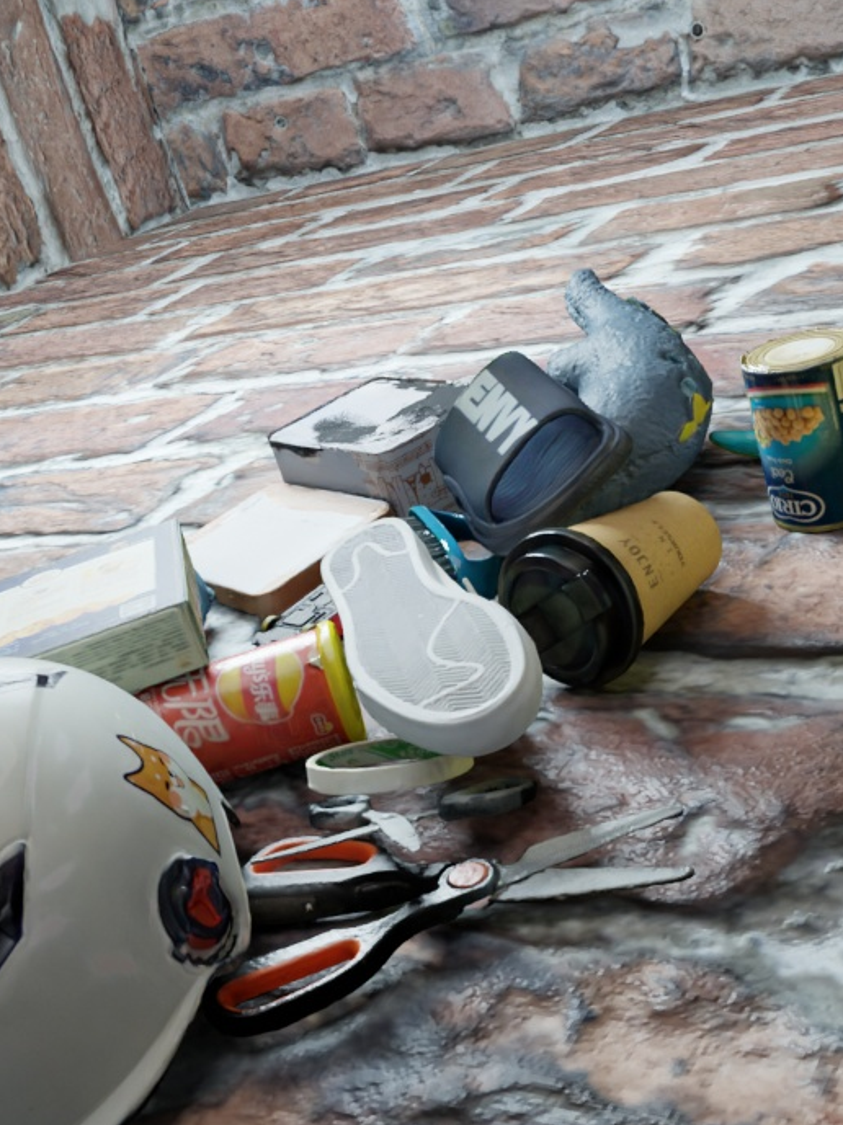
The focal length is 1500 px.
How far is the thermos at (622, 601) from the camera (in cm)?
85.7
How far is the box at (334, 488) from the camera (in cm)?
116.7
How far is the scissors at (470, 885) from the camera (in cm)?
66.1
